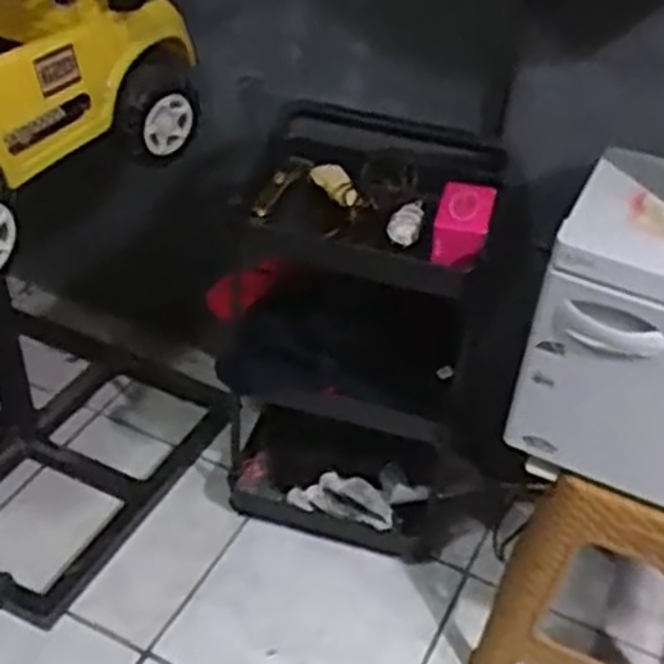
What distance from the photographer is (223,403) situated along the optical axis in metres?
1.900

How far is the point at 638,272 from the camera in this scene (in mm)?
993

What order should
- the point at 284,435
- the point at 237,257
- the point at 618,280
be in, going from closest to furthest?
the point at 618,280 → the point at 237,257 → the point at 284,435

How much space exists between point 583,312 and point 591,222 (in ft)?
0.362

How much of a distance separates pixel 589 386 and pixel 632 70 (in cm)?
44.3

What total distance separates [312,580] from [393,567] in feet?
0.466

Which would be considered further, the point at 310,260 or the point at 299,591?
the point at 299,591

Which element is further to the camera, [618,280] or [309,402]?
[309,402]

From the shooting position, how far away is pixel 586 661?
1364mm

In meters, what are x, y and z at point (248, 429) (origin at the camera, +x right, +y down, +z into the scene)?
(-0.166, 0.193, 1.809)

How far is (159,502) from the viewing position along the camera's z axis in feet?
5.469

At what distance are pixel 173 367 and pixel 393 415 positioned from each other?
0.617 metres

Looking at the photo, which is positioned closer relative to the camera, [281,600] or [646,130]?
[646,130]

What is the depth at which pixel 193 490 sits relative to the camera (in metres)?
1.704

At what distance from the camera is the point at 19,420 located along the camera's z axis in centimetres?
179.5

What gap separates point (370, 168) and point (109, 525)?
0.779 meters

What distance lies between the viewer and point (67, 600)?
4.980ft

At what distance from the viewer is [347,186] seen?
54.22 inches

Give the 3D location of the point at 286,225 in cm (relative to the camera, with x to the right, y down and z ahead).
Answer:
(-6.5, -15.3, 131.8)

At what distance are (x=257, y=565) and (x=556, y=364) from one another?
70.7 cm

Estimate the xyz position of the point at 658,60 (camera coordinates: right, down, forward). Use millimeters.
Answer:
(430, -357, 1210)

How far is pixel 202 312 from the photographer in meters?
1.681

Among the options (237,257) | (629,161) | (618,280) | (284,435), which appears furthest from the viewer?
(284,435)
